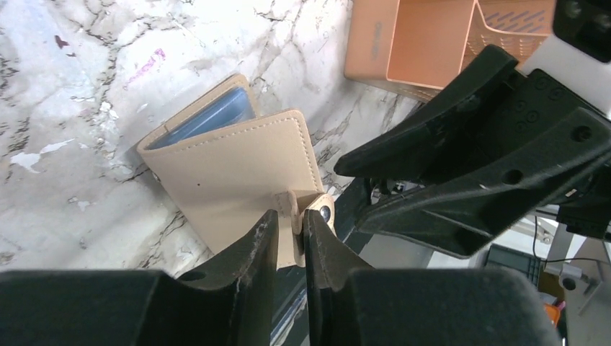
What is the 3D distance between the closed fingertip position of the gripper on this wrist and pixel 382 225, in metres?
0.06

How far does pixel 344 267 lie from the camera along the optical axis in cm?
8.0

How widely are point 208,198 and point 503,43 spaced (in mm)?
417

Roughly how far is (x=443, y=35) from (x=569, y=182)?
19.4cm

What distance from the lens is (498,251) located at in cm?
243.4

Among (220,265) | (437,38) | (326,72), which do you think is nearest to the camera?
(220,265)

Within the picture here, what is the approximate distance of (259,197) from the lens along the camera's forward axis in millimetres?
161

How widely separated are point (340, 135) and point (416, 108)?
240 mm

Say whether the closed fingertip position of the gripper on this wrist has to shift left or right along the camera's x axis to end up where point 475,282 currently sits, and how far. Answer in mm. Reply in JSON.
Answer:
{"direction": "right", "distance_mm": 25}

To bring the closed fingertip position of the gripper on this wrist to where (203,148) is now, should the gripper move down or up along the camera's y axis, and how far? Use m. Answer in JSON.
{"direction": "up", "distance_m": 0.032}

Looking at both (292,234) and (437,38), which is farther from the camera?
(437,38)

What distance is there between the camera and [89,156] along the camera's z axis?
0.13 m

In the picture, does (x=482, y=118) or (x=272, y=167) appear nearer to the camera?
(x=272, y=167)

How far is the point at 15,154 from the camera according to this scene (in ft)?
0.37

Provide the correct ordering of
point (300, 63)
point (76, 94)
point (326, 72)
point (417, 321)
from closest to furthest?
point (417, 321)
point (76, 94)
point (300, 63)
point (326, 72)

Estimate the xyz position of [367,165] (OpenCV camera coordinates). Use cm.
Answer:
(3.9, -0.7, 20.5)

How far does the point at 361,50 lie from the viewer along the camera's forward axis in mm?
279

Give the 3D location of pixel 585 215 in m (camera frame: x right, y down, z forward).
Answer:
(0.223, 0.031, 0.248)

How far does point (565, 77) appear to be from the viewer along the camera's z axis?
0.17 metres

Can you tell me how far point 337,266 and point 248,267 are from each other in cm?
2.3

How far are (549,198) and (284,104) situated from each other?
0.17 m

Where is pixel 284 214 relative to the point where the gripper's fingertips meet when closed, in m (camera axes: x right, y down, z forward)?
(-0.005, 0.001, 0.013)

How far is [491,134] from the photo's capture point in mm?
193

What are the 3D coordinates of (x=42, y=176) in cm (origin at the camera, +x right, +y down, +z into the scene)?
(-10.5, 0.0, 12.2)

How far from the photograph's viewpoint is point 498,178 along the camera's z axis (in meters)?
0.15

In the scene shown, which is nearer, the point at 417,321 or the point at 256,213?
the point at 417,321

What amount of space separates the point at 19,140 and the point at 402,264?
64.8 cm
